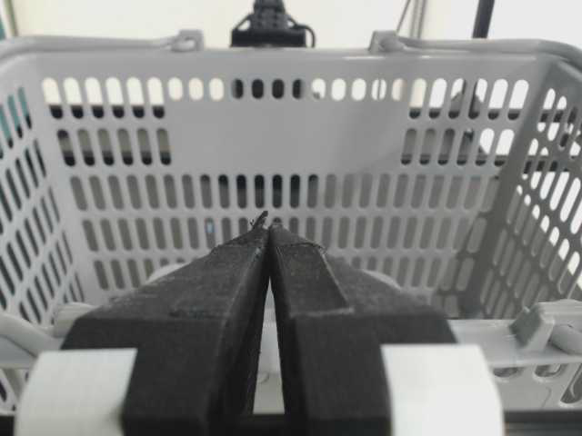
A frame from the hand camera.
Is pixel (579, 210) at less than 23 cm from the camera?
No

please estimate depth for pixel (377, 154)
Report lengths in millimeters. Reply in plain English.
The distance from the camera to pixel (377, 154) is 486 mm.

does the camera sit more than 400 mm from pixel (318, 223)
Yes

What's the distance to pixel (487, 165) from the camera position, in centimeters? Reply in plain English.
The z-distance from the camera to pixel (487, 165) is 50 cm.

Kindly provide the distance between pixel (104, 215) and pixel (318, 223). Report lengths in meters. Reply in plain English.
The estimated distance from pixel (318, 223) to pixel (104, 215) is 0.19 m.

